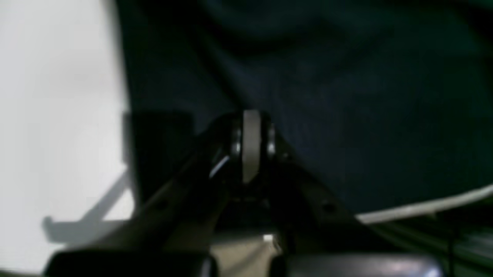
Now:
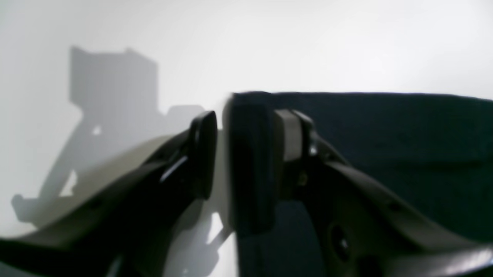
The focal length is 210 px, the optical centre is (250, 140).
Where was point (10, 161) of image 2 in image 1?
out of view
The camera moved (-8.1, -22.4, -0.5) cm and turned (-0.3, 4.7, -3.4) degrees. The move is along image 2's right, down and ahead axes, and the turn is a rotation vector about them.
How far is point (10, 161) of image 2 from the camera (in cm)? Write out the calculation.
In image 1: out of view, so can't triangulate
Depth ≈ 11.9 cm
